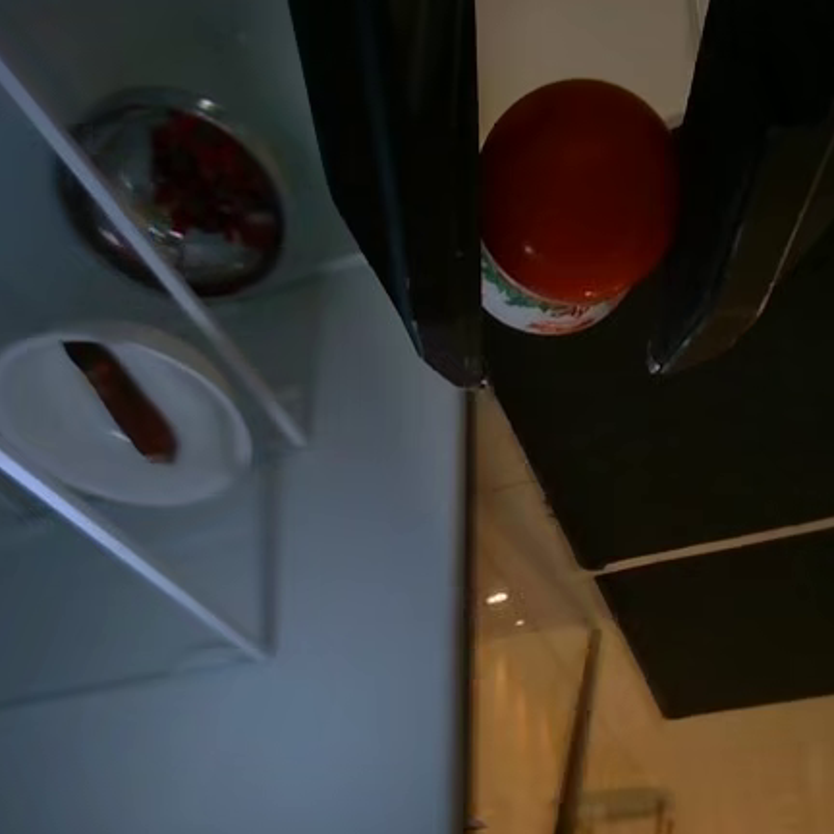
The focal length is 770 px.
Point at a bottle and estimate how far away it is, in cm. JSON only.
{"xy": [574, 195], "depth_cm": 8.1}
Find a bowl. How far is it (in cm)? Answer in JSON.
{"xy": [176, 170], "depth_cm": 55.3}
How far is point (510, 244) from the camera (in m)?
0.085
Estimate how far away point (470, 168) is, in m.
0.073
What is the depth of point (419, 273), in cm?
8.2
